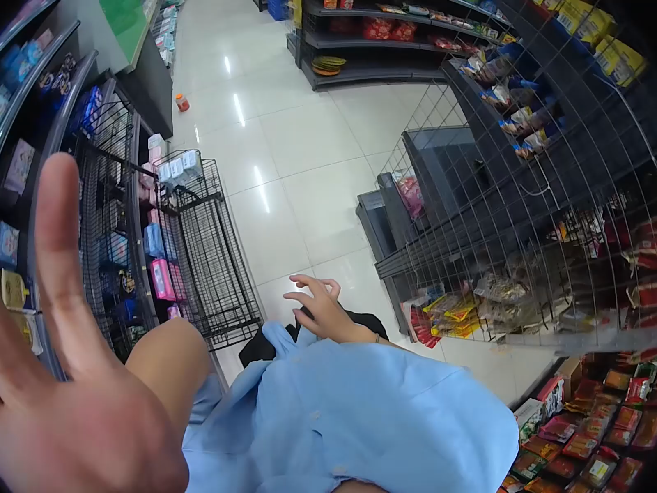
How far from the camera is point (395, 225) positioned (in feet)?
3.687

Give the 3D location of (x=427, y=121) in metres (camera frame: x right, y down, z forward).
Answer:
(0.296, -0.372, 0.640)

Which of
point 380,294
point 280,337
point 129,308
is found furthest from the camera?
point 380,294

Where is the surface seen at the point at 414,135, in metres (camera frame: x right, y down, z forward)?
(0.284, -0.366, 0.742)

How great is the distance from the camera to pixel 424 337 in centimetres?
116.4

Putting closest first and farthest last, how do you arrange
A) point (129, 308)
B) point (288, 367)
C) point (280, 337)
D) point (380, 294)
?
point (288, 367), point (280, 337), point (129, 308), point (380, 294)

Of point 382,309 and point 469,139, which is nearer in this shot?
point 469,139

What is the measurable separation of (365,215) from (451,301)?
710mm

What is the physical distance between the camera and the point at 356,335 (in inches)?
15.71

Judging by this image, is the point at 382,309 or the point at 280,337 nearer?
the point at 280,337

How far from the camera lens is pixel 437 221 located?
765 mm

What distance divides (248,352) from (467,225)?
0.715m

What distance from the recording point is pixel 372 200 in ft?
4.630

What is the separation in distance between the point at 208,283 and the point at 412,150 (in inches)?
40.01

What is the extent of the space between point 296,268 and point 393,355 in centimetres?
115.9

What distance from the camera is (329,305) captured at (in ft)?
1.387

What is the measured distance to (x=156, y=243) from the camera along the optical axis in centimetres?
101.8

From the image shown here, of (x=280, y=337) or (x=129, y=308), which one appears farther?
(x=129, y=308)

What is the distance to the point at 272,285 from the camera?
1.465 metres

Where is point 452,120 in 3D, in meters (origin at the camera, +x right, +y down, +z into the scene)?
(0.325, -0.329, 0.542)

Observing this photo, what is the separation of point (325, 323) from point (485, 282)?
61.1 centimetres

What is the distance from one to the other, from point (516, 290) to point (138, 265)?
1.400 meters

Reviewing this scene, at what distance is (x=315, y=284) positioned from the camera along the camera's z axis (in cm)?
44.3
